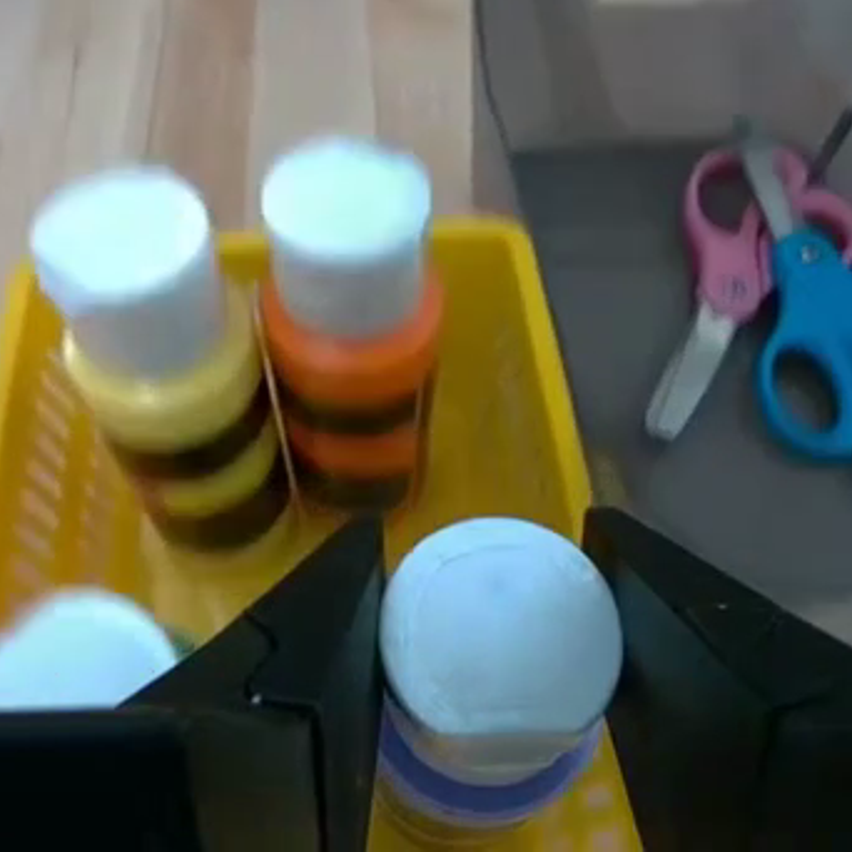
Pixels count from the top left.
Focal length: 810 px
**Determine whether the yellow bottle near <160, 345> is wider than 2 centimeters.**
yes

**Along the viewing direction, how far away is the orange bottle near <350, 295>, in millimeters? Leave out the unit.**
126

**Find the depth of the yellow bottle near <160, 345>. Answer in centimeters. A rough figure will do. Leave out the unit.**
13

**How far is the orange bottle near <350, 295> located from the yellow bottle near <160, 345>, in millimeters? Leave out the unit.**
31

